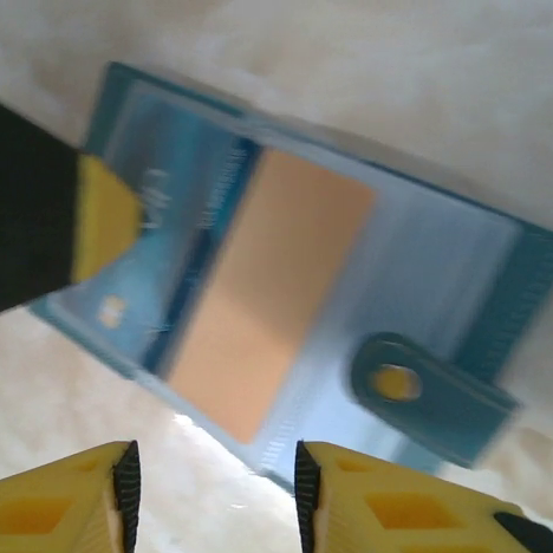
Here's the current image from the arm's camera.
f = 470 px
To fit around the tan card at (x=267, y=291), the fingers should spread 0.036 meters.
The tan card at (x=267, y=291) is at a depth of 0.142 meters.
